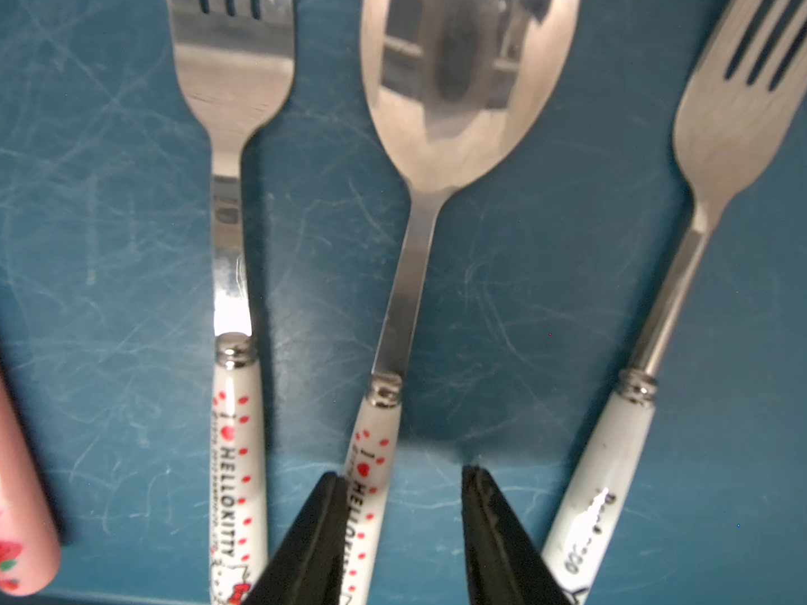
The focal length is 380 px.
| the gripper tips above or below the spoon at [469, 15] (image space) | below |
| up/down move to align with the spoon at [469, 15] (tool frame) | up: 3.9 in |
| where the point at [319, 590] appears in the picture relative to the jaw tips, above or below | below |
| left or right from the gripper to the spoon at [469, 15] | right |
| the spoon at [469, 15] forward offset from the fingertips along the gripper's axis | 1.0 in |
